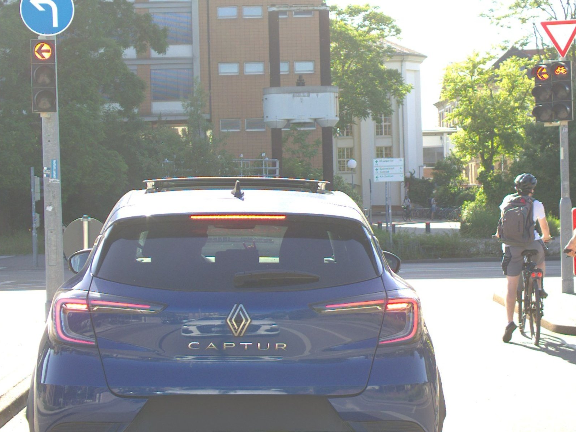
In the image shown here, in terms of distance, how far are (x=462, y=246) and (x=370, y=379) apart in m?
35.1

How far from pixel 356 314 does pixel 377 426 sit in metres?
0.45

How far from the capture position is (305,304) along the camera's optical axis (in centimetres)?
497

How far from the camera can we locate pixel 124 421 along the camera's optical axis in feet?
15.9

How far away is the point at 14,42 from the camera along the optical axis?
1980 inches

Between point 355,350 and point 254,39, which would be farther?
point 254,39

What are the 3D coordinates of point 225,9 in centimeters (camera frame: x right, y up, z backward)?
(-402, 1320, -7932)

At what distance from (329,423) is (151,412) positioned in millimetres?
702

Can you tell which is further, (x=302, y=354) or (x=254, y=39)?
(x=254, y=39)

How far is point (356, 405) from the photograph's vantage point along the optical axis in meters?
4.88

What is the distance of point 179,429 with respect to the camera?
16.0 ft

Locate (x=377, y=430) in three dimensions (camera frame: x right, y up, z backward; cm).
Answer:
(35, -85, -489)

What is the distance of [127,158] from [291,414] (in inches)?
1970

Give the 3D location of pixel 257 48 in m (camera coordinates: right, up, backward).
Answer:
(-1.98, 10.73, -79.45)

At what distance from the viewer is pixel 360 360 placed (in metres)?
4.93

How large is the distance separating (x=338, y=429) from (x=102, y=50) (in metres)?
63.1

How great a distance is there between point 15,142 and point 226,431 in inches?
1865

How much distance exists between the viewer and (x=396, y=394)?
4902mm

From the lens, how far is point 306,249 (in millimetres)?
5037

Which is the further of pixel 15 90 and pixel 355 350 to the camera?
pixel 15 90

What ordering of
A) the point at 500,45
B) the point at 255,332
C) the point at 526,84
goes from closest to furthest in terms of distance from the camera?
the point at 255,332 → the point at 500,45 → the point at 526,84

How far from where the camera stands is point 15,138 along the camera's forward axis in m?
50.7

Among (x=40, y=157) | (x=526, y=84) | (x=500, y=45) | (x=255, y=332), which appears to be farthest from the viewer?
(x=526, y=84)
